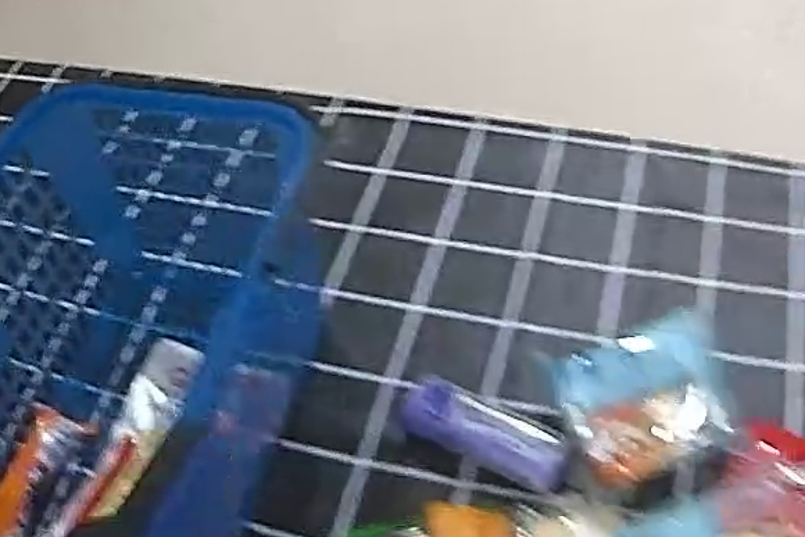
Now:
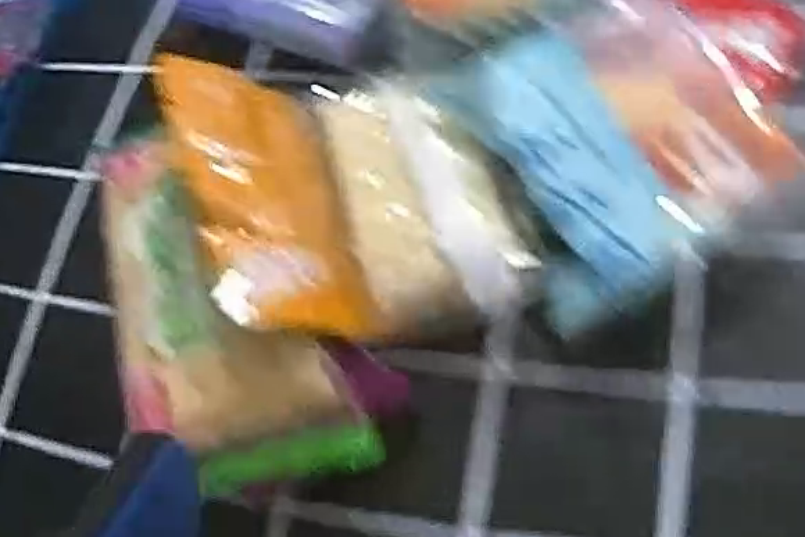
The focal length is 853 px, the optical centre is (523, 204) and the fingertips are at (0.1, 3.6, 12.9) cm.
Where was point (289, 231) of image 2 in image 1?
out of view
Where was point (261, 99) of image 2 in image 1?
[486, 523]
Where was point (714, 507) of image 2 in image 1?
out of view
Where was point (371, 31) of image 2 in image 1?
[562, 471]
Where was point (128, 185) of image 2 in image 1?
out of view
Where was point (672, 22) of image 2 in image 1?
[773, 484]
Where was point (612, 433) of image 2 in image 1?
out of view
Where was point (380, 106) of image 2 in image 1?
[573, 534]
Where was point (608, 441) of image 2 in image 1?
out of view
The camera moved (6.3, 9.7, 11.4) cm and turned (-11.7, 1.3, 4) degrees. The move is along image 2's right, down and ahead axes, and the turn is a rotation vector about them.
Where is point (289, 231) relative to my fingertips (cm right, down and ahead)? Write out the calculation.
In image 1: out of view, so can't triangulate
Depth by eye ≈ 21.4 cm
Right of the camera = (x − centre x) × depth / focal length = (289 − 523) × 21.4 / 853 = -5.9 cm
Down from the camera = (y − centre y) × depth / focal length = (231 − 204) × 21.4 / 853 = 0.7 cm
From the fingertips = (right, down, depth) − fingertips = (-5.9, 0.7, 21.4) − (0.1, 3.6, 12.9) = (-6.0, -2.9, 8.5) cm
Is that point where the fingertips would close? no
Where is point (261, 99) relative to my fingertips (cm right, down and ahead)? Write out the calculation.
In image 1: (486, 523)
Lens distortion: too large to triangulate
Depth by eye ≈ 24.8 cm
Right of the camera ≈ -7.9 cm
Down from the camera ≈ -3.2 cm
From the fingertips = (right, down, depth) − fingertips = (-7.9, -3.2, 24.8) − (0.1, 3.6, 12.9) = (-8.0, -6.8, 11.9) cm
Is that point where the fingertips would close? no
